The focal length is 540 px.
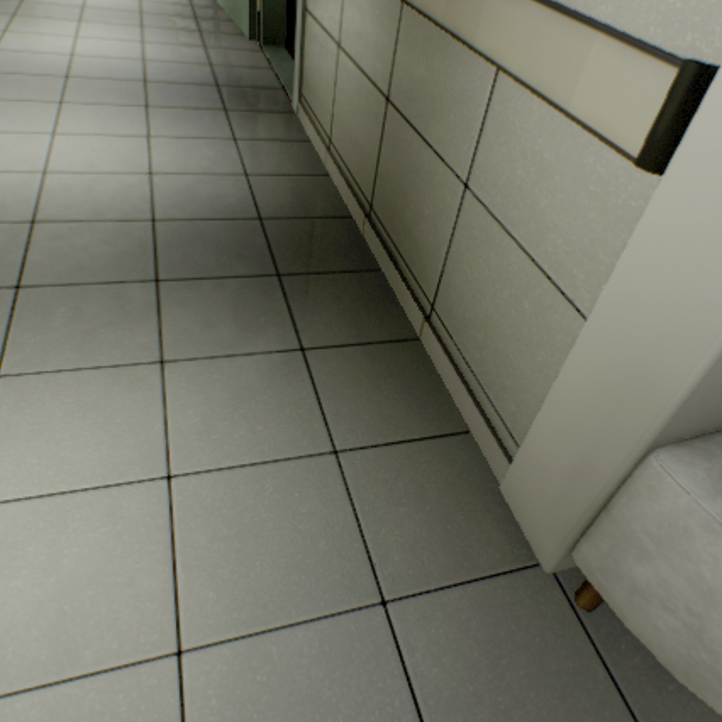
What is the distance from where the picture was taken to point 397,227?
7.81 feet

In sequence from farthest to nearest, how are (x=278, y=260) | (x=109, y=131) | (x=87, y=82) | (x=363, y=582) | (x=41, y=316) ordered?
1. (x=87, y=82)
2. (x=109, y=131)
3. (x=278, y=260)
4. (x=41, y=316)
5. (x=363, y=582)

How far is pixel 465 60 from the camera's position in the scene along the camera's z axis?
1729mm

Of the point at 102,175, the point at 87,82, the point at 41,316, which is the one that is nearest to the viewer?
the point at 41,316

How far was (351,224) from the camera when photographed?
284 cm

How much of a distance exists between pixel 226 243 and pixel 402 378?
1122mm

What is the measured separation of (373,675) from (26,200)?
8.38ft

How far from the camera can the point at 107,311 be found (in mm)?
2082

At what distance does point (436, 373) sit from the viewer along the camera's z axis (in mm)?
2062

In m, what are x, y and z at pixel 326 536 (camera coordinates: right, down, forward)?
(-0.10, 0.49, 1.49)

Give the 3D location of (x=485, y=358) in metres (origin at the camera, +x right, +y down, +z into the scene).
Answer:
(0.41, -0.01, 1.76)

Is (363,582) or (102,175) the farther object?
(102,175)

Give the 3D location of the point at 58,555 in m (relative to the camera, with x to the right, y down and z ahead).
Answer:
(-0.76, 0.49, 1.36)

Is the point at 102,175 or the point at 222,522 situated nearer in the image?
the point at 222,522

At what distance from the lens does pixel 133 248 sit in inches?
95.0

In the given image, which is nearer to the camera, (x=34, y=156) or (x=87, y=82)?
(x=34, y=156)

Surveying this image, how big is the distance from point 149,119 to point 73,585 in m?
3.07

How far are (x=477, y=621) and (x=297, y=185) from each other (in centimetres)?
247

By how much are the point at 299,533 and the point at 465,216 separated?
1134 millimetres

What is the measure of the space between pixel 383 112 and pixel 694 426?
1869 mm

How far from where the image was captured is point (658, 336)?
41.9 inches

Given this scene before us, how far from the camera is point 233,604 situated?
1.32m

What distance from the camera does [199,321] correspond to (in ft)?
6.92
